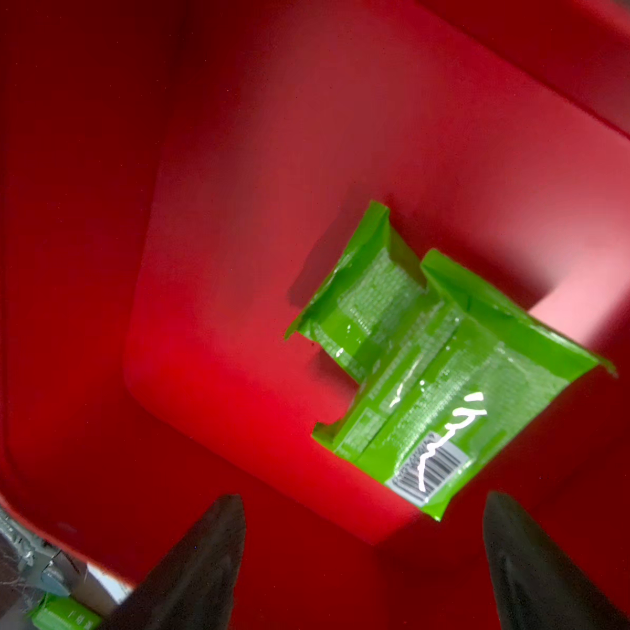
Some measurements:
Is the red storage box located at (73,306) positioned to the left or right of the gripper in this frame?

left

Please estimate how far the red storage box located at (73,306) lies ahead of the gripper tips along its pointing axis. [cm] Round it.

4 cm

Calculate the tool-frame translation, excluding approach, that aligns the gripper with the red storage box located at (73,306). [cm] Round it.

10 cm to the left; 4 cm up

